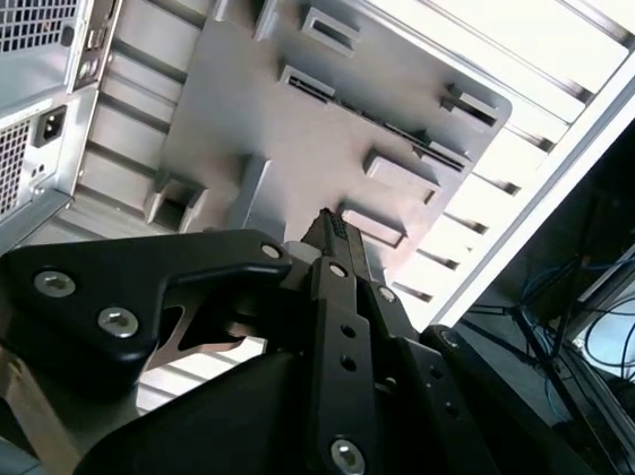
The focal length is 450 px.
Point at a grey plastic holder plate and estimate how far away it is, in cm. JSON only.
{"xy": [306, 89], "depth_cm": 29.3}
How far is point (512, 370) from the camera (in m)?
1.565
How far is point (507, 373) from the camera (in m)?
1.576
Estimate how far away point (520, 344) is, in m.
1.428
